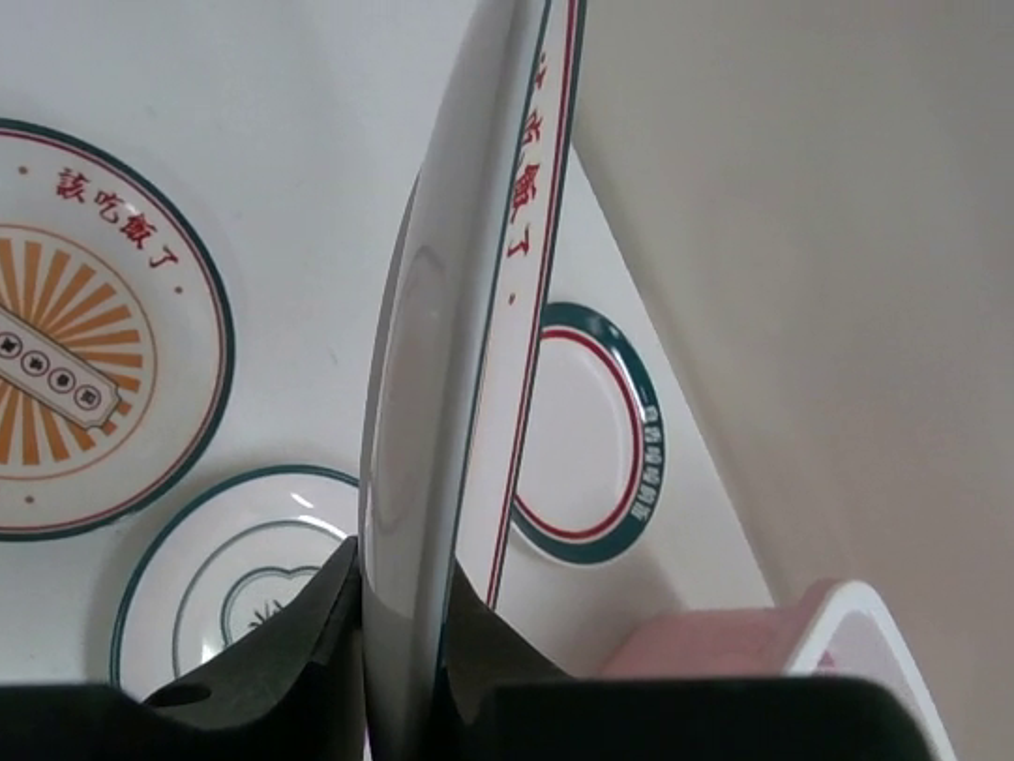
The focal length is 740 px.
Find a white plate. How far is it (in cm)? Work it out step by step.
Pixel: (27, 338)
Endpoints: (26, 124), (26, 537)
Apparent span = 537 − 124 = 413 px
Actual span ≈ 18.2 cm
Distance from the camera = focal length × actual span / apparent span = 740 × 18.2 / 413 = 32.6 cm
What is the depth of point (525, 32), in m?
0.093
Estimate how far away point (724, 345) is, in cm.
56.2
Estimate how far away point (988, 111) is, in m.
0.386
